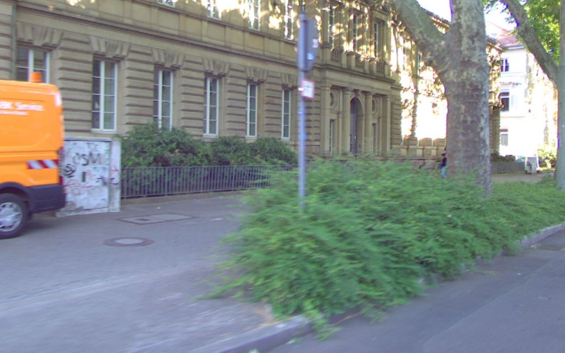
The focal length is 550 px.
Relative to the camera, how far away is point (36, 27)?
14221 millimetres

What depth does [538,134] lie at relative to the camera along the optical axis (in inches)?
2498

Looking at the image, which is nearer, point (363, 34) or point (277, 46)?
point (277, 46)

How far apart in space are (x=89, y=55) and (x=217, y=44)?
5.83 metres

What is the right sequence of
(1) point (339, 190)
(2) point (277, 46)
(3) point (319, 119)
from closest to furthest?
(1) point (339, 190) → (2) point (277, 46) → (3) point (319, 119)

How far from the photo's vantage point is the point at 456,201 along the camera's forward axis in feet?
27.4

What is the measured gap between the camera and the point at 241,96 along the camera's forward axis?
21795 mm

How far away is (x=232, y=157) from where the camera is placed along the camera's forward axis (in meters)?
18.2

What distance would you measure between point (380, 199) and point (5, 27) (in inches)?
439

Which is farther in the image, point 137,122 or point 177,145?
point 137,122

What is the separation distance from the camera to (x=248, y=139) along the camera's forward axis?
22.3 meters

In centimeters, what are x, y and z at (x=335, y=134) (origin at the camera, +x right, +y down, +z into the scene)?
(251, -198, 2728)

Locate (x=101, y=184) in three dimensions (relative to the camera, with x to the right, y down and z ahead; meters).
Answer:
(-3.87, 0.17, 11.38)

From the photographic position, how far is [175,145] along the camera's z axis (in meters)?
15.4

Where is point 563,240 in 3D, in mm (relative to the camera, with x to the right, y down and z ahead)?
(4929, 1070, 10624)

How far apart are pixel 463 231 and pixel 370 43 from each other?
23693mm

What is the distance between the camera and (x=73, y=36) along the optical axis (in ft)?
50.2

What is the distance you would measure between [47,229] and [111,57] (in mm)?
9360

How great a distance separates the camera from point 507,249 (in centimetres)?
925

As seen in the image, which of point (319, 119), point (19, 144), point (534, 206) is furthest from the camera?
point (319, 119)

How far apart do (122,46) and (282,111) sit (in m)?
9.36

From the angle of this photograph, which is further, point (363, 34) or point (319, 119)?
point (363, 34)

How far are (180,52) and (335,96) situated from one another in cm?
1022
